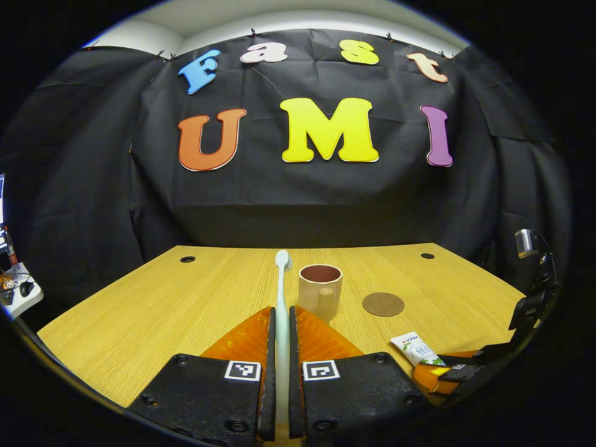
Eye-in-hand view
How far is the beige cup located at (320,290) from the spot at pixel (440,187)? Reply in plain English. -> distance from the beige cup located at (320,290) to the spot at pixel (440,187) is roughly 27.3in
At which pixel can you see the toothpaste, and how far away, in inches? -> (417,349), 7.5in
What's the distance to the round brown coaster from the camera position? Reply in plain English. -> The round brown coaster is at a depth of 13.5in.
